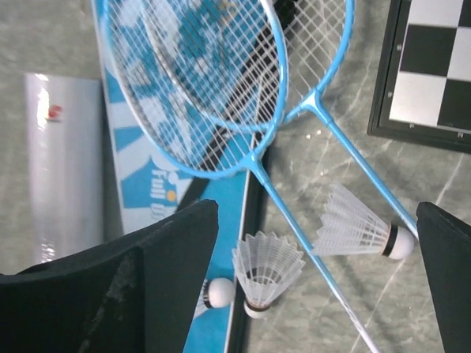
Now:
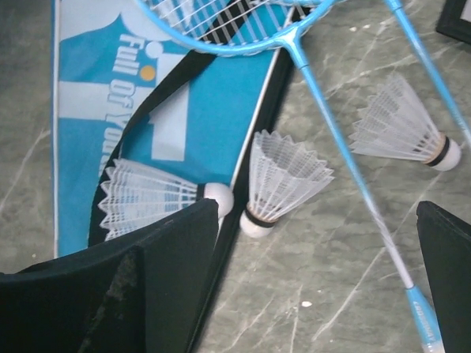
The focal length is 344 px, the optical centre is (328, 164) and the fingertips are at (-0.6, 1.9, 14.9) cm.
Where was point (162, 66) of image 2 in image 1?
[179, 190]
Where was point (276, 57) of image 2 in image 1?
[248, 175]
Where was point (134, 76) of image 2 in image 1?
[163, 199]
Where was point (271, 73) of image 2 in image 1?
[247, 188]
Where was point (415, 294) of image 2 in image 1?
out of view
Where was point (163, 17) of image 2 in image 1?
[173, 155]
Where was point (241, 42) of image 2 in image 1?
[222, 168]
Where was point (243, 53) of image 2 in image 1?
[224, 176]
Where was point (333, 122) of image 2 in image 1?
[294, 225]
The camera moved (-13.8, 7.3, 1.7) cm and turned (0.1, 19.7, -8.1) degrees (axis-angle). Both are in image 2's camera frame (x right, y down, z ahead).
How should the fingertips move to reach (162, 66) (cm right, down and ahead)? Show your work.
Match in image 1: (179, 190)
Lens distortion: small
With the camera's turn undone = (179, 190) rotated by (-0.1, -19.7, 8.1) degrees = (3, 161)
Parallax in x = 3 - 162 = -159 px
Pixels from centre = 3 - 328 = -325 px
Depth = (focal length * move right - pixels from centre * move ahead) / parallax = (344 * (-13.8) - (-325) * 1.7) / (-159) = (-4747.2 - (-552.5)) / (-159) = -4194.7 / (-159) = 26.4 cm
Right of the camera: about -12.9 cm
Down from the camera: about -7.6 cm
Offset = (right, down, depth) - fingertips = (-12.9, -7.6, 26.4) - (-0.6, 1.9, 14.9) = (-12.3, -9.5, 11.5) cm
Would the fingertips close on that exact spot? no
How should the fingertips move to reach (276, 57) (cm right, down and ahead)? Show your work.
Match in image 1: (248, 175)
Lens distortion: small
With the camera's turn undone = (248, 175) rotated by (-0.1, -19.7, 8.1) degrees = (106, 155)
Parallax in x = 106 - 276 = -170 px
Pixels from centre = 106 - 328 = -222 px
Depth = (focal length * move right - pixels from centre * move ahead) / parallax = (344 * (-13.8) - (-222) * 1.7) / (-170) = (-4747.2 - (-377.4)) / (-170) = -4369.8 / (-170) = 25.7 cm
Right of the camera = (x - centre x) * depth / focal length = (276 - 328) * 25.7 / 344 = -3.9 cm
Down from the camera = (y - centre y) * depth / focal length = (57 - 164) * 25.7 / 344 = -8.0 cm
Offset = (right, down, depth) - fingertips = (-3.9, -8.0, 25.7) - (-0.6, 1.9, 14.9) = (-3.3, -9.9, 10.8) cm
Would the fingertips close on that exact spot? no
